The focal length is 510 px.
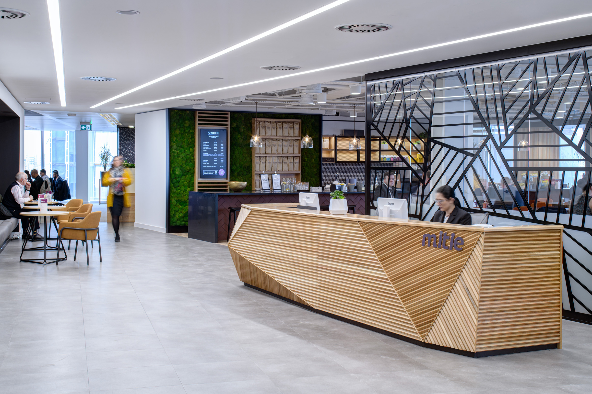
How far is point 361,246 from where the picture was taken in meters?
5.13

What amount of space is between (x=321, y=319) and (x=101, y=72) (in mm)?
4974

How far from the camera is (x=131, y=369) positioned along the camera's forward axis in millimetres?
4015

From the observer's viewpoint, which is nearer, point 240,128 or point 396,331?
point 396,331

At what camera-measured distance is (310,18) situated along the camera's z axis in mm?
4655

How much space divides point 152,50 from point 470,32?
11.8 feet

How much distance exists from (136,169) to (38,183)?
2515 millimetres

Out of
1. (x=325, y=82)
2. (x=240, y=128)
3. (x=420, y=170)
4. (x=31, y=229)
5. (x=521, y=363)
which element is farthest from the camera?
(x=240, y=128)

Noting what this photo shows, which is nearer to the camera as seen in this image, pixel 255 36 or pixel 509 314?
pixel 509 314

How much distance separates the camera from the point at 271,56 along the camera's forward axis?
6379 mm

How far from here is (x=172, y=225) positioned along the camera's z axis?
43.5 ft

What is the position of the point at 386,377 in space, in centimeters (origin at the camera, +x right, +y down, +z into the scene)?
(68, 136, 388)

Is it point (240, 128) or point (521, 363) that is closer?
point (521, 363)

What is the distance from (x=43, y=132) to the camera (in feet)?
74.1

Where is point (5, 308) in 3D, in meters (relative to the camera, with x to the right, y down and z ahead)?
(-3.24, 1.25, 5.76)

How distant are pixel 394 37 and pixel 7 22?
12.5 ft

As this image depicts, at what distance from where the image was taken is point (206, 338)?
4809mm

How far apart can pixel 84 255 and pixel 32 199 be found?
2.38 m

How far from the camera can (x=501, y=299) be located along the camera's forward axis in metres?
4.31

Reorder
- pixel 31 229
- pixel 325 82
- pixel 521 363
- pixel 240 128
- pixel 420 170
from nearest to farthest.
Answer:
1. pixel 521 363
2. pixel 420 170
3. pixel 325 82
4. pixel 31 229
5. pixel 240 128

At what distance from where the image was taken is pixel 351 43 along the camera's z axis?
18.5 ft

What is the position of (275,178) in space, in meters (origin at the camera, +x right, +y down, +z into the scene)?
(-0.56, -0.50, 14.06)

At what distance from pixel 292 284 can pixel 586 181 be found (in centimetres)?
340
